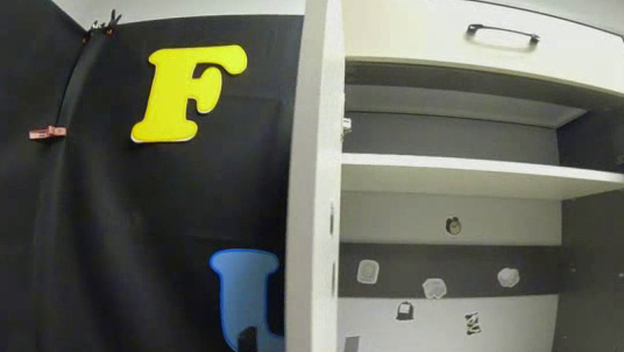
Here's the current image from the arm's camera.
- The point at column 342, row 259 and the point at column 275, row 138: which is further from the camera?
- the point at column 275, row 138
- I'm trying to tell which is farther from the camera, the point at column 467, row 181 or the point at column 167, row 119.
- the point at column 167, row 119
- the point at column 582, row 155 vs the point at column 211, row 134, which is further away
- the point at column 211, row 134
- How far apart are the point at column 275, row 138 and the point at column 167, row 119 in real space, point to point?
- about 28.5 centimetres
